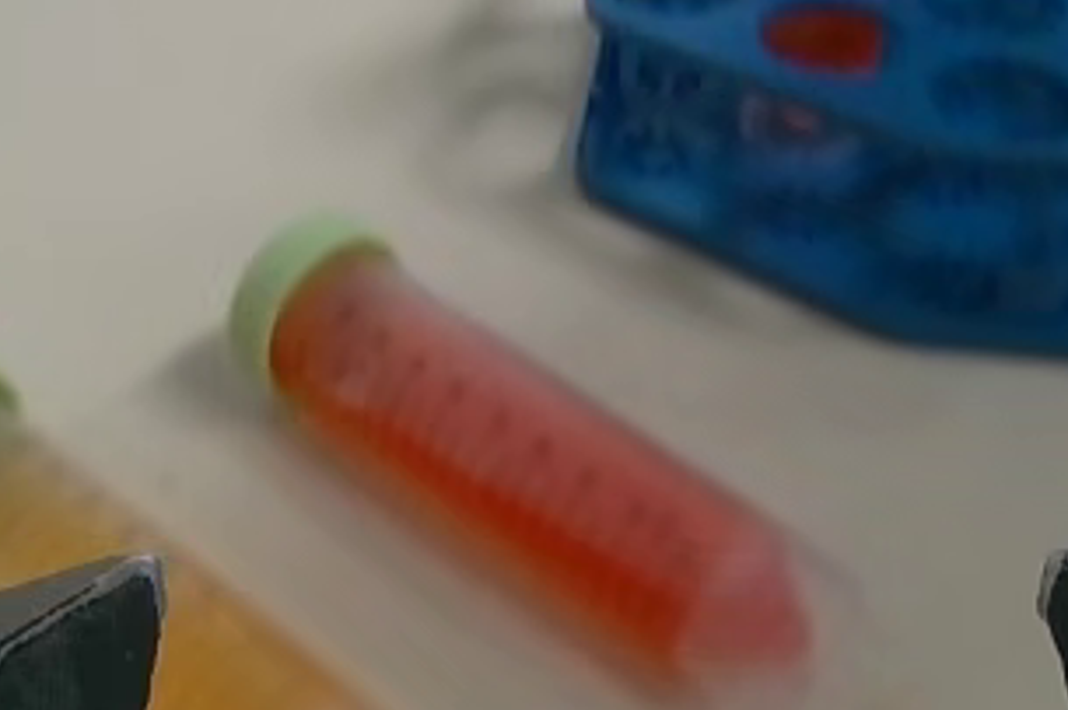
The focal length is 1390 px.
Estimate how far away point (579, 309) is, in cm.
25.8
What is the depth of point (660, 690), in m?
0.196
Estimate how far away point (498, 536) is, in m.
0.206
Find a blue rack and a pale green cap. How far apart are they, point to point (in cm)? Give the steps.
Blue rack: pixel (1041, 162), depth ≈ 23.0 cm
Pale green cap: pixel (309, 243), depth ≈ 23.0 cm
Offset across the image ≈ 12.3 cm
Depth offset = 23.0 − 23.0 = 0.0 cm
Distance = √(offset across the image² + depth offset²) = √(12.3² + 0.0²) = 12.3 cm
